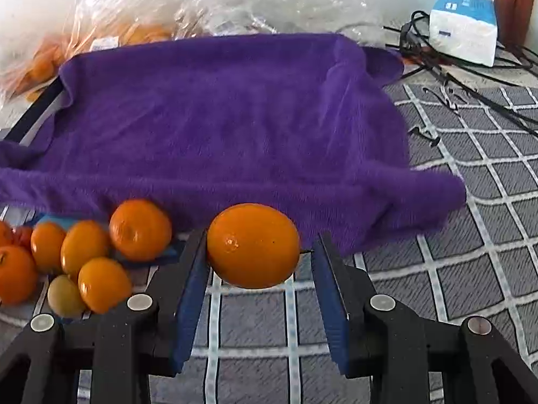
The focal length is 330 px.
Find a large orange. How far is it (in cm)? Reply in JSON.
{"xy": [253, 244], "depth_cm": 10.3}
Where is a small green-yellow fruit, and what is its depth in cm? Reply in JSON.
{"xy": [65, 295], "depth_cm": 16.1}
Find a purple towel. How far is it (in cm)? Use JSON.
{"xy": [212, 118], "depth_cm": 28.9}
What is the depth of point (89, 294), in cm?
15.9
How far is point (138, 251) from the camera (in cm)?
18.3
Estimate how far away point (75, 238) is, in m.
0.184
